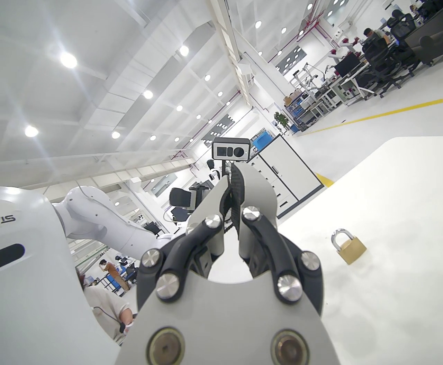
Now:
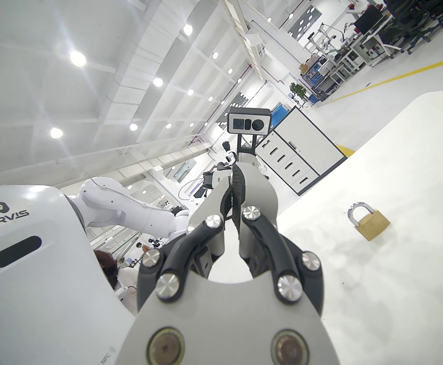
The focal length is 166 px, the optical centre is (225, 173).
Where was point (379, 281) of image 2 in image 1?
[359, 301]
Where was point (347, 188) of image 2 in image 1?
[328, 215]
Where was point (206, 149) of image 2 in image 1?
[189, 165]
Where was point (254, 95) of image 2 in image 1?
[241, 119]
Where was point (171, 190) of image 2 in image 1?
[147, 204]
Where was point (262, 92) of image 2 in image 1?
[248, 116]
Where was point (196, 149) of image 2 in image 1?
[178, 164]
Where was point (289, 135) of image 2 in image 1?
[272, 160]
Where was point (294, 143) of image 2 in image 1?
[277, 168]
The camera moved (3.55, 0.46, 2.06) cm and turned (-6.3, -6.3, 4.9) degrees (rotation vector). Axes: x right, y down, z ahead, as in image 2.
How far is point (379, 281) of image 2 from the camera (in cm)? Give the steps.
Same point in image 1: (359, 301)
Lens distortion: too large to triangulate
Depth by eye ~ 19.5 cm
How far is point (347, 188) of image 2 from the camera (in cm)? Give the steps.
Same point in image 1: (328, 215)
Lens distortion: small
Without the rotation = (328, 215) rotated by (6.3, 6.3, -4.9) degrees = (356, 188)
Shift in x = 356 - 347 = 9 px, too small to triangulate
Depth by eye ~ 39.0 cm
